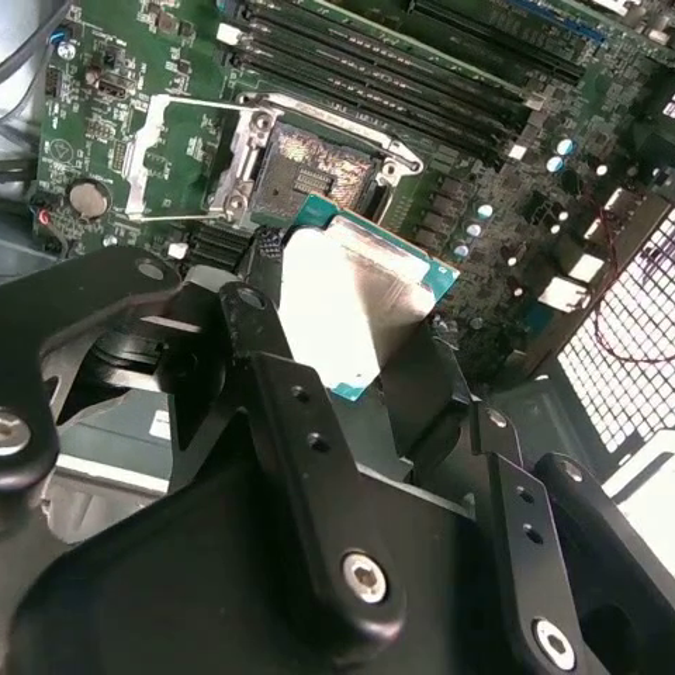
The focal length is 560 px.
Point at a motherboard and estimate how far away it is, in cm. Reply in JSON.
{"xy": [464, 123], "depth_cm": 28.0}
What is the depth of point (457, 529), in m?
0.083
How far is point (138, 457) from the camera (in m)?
0.233
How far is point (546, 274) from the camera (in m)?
0.308
